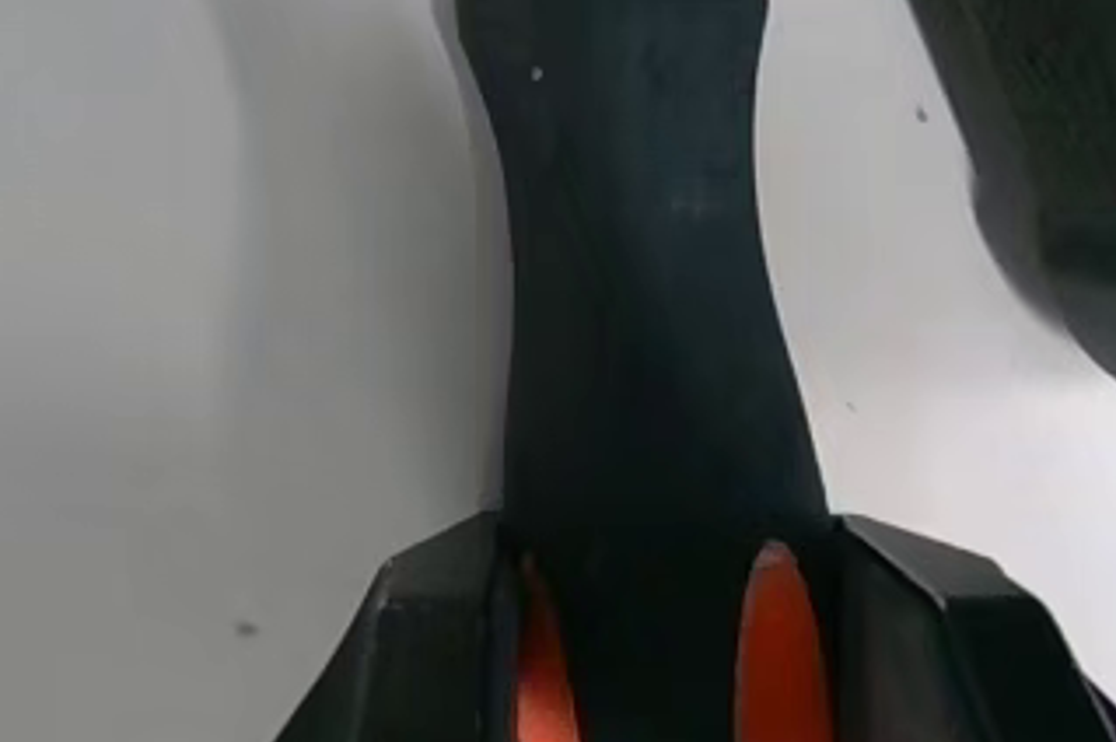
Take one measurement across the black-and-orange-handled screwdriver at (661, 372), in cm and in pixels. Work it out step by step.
Physical size ≈ 1.8 cm
Endpoints: (508, 385), (787, 362)
Size in pixels = √((787 - 508)² + (385 - 362)²) = 280 px
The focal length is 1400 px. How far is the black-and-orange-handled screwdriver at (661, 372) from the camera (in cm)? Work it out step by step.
Distance from the camera = focal length × physical size / size in pixels = 1400 × 1.8 / 280 = 9.0 cm
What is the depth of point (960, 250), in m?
0.117
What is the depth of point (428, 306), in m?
0.093
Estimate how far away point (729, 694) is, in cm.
9.0
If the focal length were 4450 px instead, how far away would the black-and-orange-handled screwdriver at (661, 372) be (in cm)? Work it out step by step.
Distance from the camera = focal length × physical size / size in pixels = 4450 × 1.8 / 280 = 28.6 cm
